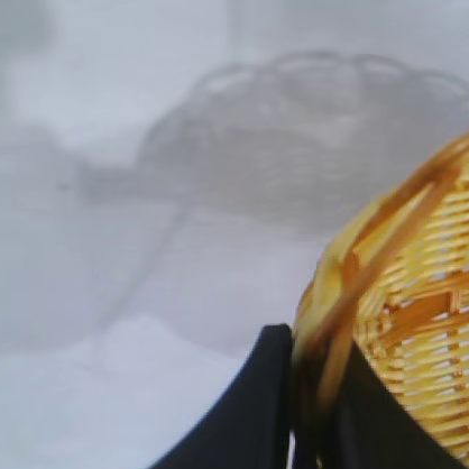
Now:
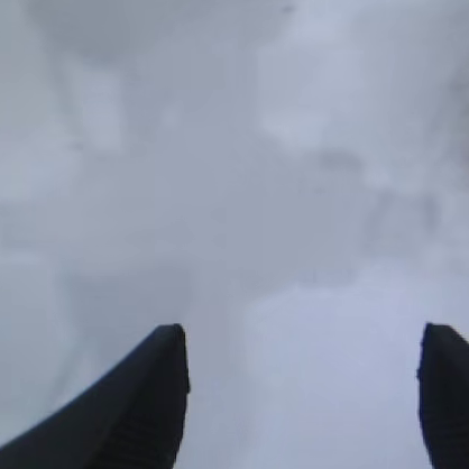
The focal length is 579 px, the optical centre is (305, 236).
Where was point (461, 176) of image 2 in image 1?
[231, 350]
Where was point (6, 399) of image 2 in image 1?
out of view
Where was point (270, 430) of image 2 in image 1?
out of view
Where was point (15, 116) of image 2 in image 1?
out of view
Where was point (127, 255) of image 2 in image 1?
out of view
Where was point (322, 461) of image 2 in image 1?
out of view
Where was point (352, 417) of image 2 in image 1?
out of view
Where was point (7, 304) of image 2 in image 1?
out of view
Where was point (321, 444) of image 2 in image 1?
out of view
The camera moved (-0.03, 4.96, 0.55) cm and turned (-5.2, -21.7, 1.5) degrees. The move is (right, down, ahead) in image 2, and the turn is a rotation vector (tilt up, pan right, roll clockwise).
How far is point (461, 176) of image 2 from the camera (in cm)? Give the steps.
Match in image 1: (231, 350)
Lens distortion: small
Corrected for the turn = (231, 350) rotated by (5.2, 21.7, -1.5) degrees = (456, 297)
Parallax in y = 297 − 176 = 121 px
Pixels from centre = 297 − 236 = 61 px
Depth = (focal length × move down − pixels from centre × move ahead) ÷ parallax = (579 × 4.96 − 61 × 0.55) ÷ 121 = (2871.84 − 33.55) ÷ 121 = 2838.29 ÷ 121 = 23.5 cm
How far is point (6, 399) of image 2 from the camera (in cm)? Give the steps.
Match in image 1: out of view, so can't triangulate
Depth ≈ 25.2 cm
